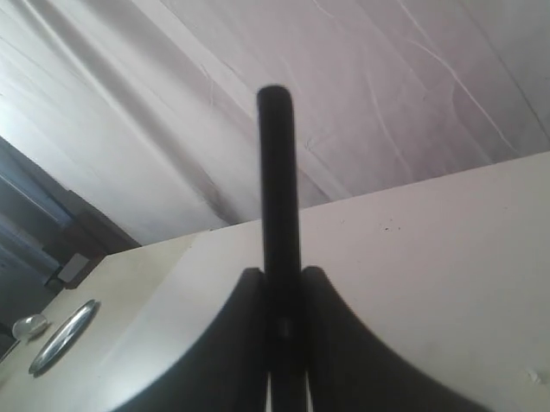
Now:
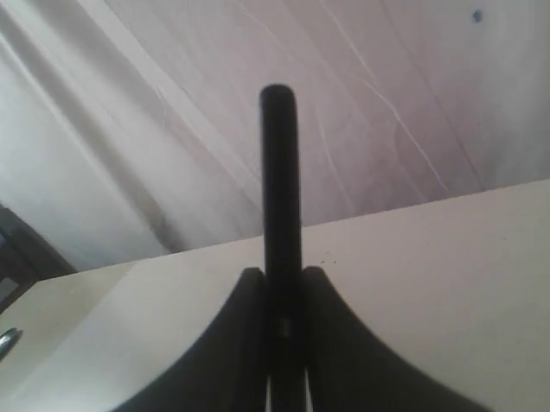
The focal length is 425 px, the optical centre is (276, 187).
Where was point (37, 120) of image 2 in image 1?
[92, 107]
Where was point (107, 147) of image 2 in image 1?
[160, 128]
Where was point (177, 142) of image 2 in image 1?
[227, 119]
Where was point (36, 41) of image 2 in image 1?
[84, 30]
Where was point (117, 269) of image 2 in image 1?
[179, 243]
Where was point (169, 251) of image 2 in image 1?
[225, 223]
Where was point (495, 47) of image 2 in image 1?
out of view
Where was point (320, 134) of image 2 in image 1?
[372, 100]
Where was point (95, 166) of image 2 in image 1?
[150, 146]
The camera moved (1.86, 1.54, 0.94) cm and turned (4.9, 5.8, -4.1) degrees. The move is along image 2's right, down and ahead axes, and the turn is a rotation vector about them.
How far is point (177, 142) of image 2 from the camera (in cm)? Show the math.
Same point in image 1: (227, 119)
Lens distortion: small
With the camera's turn undone = (227, 119) rotated by (-4.9, -5.8, 4.1) degrees = (187, 150)
Parallax in x = 187 - 177 = 10 px
Pixels from centre = 187 - 276 = -89 px
Depth = (focal length * move right - pixels from centre * move ahead) / parallax = (425 * 1.86 - (-89) * 0.94) / 10 = (790.5 - (-83.66)) / 10 = 874.16 / 10 = 87.4 cm
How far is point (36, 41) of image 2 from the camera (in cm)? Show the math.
Same point in image 1: (84, 30)
Lens distortion: small
With the camera's turn undone = (84, 30) rotated by (-4.9, -5.8, 4.1) degrees = (47, 48)
Parallax in x = 47 - 36 = 11 px
Pixels from centre = 47 - 276 = -229 px
Depth = (focal length * move right - pixels from centre * move ahead) / parallax = (425 * 1.86 - (-229) * 0.94) / 11 = (790.5 - (-215.26)) / 11 = 1005.76 / 11 = 91.4 cm
